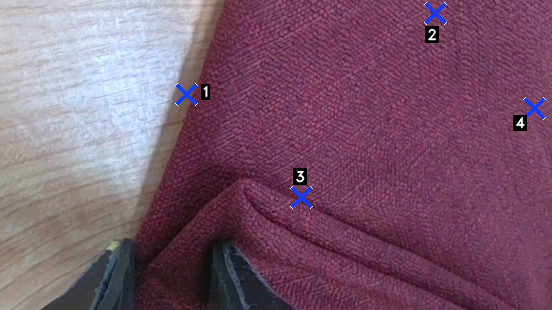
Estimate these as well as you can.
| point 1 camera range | 150mm |
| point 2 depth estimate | 180mm |
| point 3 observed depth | 172mm |
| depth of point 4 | 210mm |
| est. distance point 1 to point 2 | 73mm |
